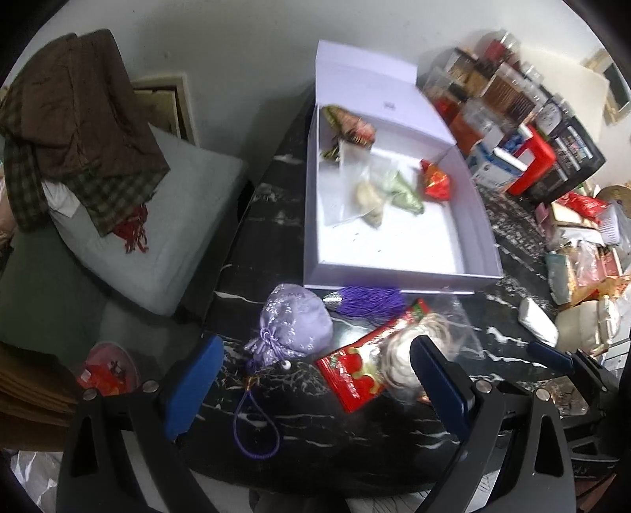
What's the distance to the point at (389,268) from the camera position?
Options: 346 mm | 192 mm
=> 192 mm
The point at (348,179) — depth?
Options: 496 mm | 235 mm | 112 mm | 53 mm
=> 235 mm
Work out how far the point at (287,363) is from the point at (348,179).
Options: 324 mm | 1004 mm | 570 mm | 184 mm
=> 184 mm
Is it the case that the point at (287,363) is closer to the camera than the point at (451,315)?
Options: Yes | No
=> Yes
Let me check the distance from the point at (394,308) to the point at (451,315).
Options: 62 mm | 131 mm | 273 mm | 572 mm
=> 62 mm
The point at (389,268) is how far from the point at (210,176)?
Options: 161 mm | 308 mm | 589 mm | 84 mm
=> 589 mm
